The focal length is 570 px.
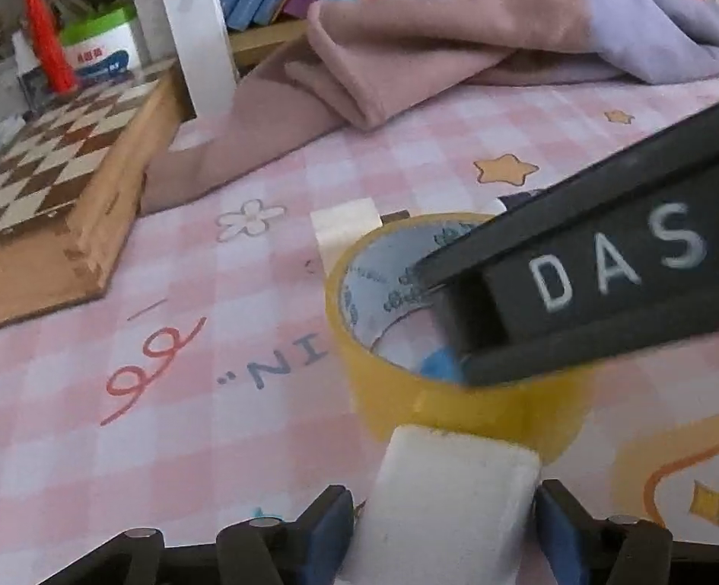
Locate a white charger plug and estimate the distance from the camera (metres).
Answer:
(442, 537), 0.119 metres

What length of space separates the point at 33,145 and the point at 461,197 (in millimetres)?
316

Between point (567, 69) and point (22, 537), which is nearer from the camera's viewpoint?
point (22, 537)

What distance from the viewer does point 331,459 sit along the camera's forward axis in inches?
7.27

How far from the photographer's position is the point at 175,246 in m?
0.302

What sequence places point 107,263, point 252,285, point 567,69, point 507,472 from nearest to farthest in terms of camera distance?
1. point 507,472
2. point 252,285
3. point 107,263
4. point 567,69

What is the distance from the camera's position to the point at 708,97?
1.189ft

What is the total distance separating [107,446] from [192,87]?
32.4 cm

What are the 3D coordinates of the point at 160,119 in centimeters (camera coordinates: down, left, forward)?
(-13.1, 15.1, 39.5)

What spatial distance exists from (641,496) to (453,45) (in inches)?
13.05

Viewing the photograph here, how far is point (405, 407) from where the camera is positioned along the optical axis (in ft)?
0.513

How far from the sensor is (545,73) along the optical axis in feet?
1.271

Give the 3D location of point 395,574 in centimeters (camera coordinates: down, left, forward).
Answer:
(6.3, -0.7, 11.6)

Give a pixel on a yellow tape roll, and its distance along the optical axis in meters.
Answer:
(442,408), 0.148 meters

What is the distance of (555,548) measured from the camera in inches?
4.26

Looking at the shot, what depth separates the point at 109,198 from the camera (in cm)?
30.0

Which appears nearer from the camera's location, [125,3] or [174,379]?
[174,379]

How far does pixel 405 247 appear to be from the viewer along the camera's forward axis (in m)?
0.206

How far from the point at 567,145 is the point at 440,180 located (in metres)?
0.085
